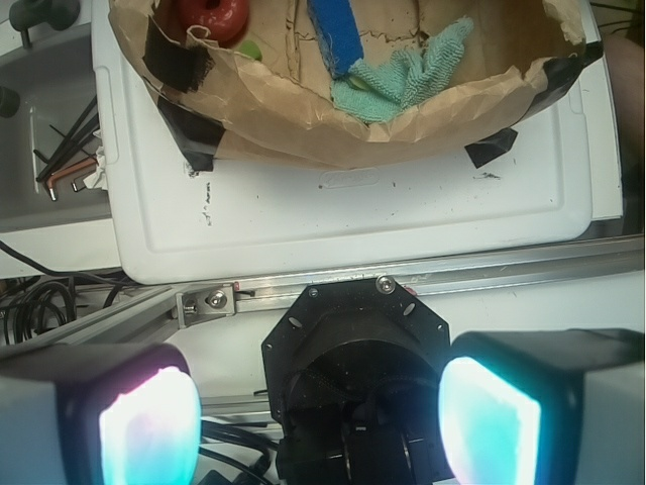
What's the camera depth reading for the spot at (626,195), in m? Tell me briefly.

From the lens, the spot at (626,195) is about 0.268m away.

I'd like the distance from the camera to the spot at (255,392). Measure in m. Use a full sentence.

From the viewpoint of this photo, the spot at (255,392) is 0.308m away.

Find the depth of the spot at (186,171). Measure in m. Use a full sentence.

The distance between the lens and the spot at (186,171) is 0.283m.

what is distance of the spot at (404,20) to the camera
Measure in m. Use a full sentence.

By my estimate, the spot at (404,20) is 0.256m from the camera.

